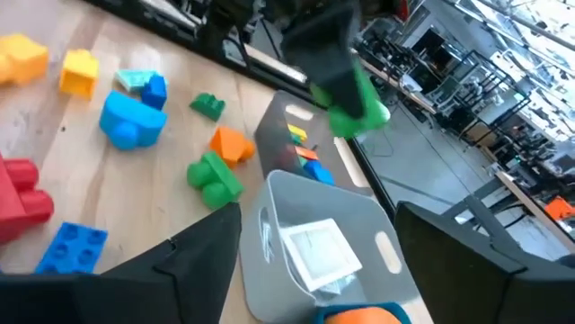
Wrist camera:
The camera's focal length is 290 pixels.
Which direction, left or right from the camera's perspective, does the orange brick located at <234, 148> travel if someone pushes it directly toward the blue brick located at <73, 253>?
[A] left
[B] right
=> [A]
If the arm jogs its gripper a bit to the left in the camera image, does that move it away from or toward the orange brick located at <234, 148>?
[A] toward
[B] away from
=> [A]
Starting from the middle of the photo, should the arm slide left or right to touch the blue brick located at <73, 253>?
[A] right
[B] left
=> [B]
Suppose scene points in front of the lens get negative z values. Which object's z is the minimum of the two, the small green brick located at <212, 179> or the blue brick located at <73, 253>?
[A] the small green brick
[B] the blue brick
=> [A]
